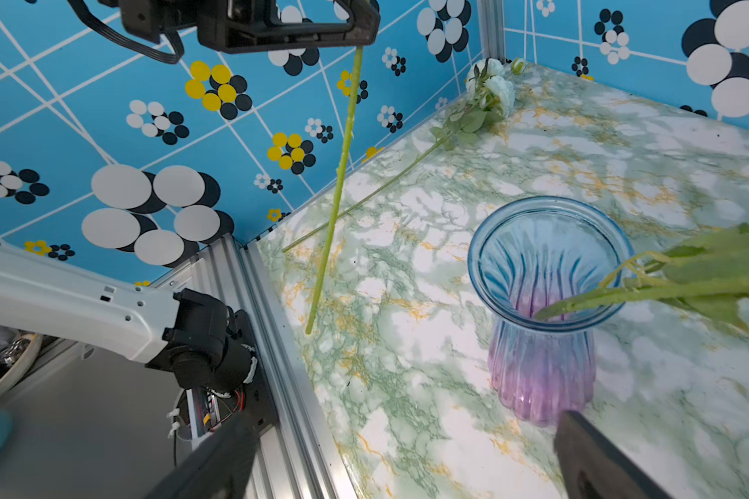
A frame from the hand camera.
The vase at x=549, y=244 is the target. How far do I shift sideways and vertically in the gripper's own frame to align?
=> Right by 11.4 cm, down by 2.9 cm.
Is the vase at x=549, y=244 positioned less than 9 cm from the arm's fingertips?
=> No.
